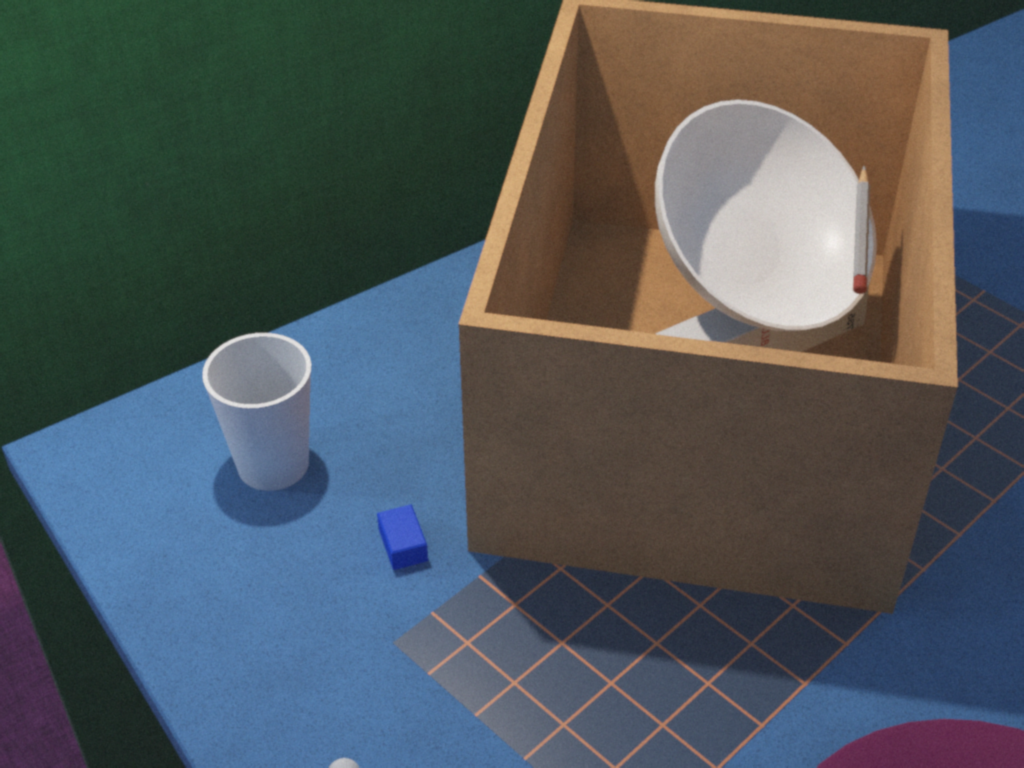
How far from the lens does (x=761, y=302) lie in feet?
3.649

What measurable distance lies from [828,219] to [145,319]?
604 mm

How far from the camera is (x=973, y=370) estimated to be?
120.7 cm

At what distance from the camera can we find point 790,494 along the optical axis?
972 mm

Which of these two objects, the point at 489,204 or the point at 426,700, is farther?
the point at 489,204

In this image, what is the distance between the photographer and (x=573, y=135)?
1.269 metres

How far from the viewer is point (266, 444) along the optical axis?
107.6 centimetres

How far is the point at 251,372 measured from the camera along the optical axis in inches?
43.76

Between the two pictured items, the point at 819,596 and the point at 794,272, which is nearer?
the point at 819,596

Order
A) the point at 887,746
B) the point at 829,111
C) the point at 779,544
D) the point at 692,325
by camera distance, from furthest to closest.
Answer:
the point at 829,111
the point at 692,325
the point at 779,544
the point at 887,746

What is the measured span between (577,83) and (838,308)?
1.003 feet

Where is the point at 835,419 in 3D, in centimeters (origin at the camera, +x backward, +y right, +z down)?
(-91.8, 19.8, 2.2)

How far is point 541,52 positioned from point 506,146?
100 millimetres

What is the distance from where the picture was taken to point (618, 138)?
1.274m

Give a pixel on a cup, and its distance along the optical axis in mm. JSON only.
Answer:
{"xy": [269, 427], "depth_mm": 1061}

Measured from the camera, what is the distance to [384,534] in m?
1.064

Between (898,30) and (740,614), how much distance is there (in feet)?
1.550

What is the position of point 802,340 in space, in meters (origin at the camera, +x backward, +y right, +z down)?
(-1.136, 0.220, -0.033)

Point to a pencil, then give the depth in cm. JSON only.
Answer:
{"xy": [861, 234], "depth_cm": 109.7}
